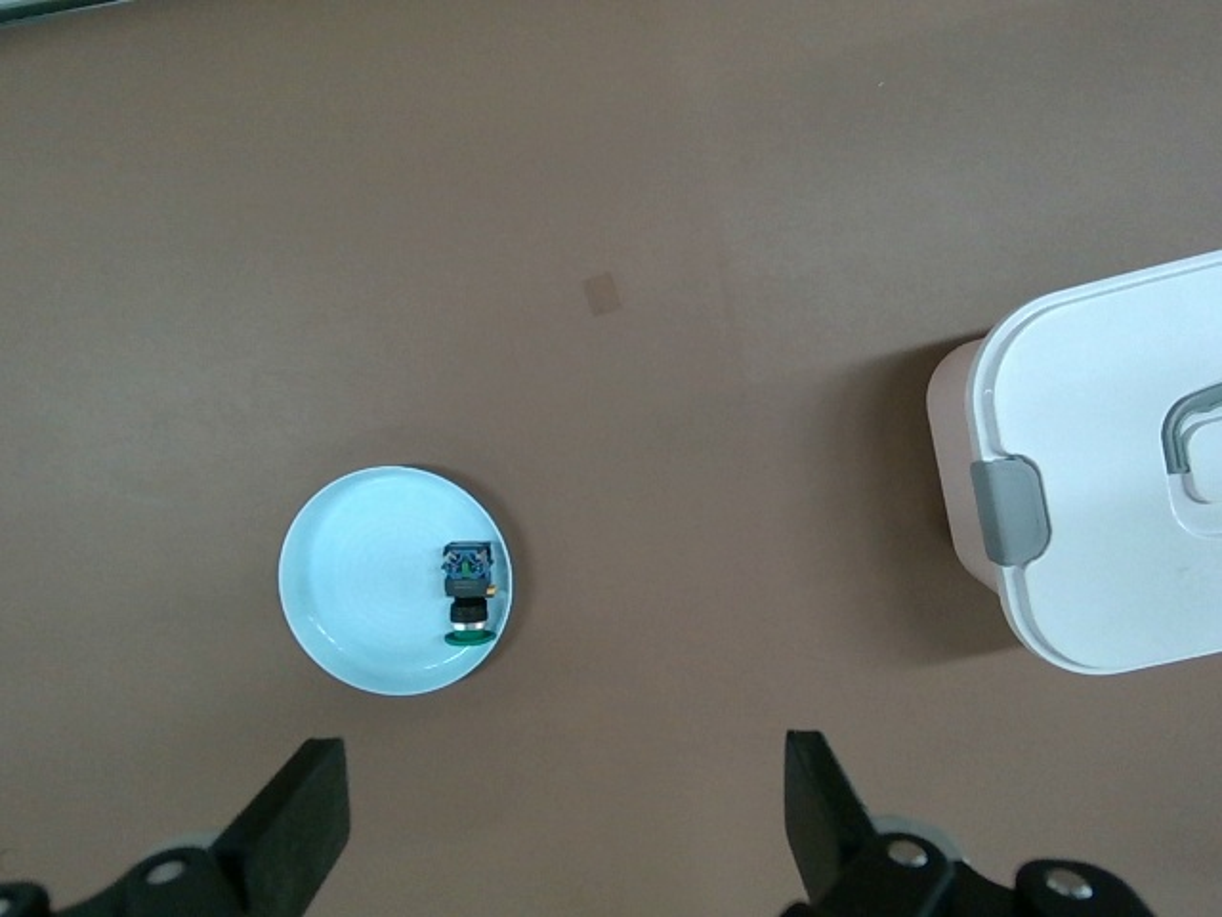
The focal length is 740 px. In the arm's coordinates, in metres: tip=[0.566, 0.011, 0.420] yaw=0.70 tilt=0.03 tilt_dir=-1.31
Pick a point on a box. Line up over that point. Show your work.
Box: pixel (1106, 495)
Going straight down, the gripper lands at: (611, 483)
Gap right in the picture ≈ 0.293 m
Gap up in the picture ≈ 0.009 m
Picture right, in the arm's axes = (cos(yaw), sin(yaw)) = (cos(0.70), sin(0.70)) = (0.765, 0.644)
Picture up, in the arm's axes = (-sin(yaw), cos(yaw)) = (-0.644, 0.765)
Move = gap right × picture right + gap up × picture up = 0.293 × (0.765, 0.644) + 0.009 × (-0.644, 0.765) = (0.218, 0.196) m
New position = tip + move = (0.566, 0.011) + (0.218, 0.196) = (0.784, 0.207) m
Distance to move = √(0.218² + 0.196²) = 0.293 m
Lined up already (within 0.02 m)? 0.293 ≥ 0.02, so no
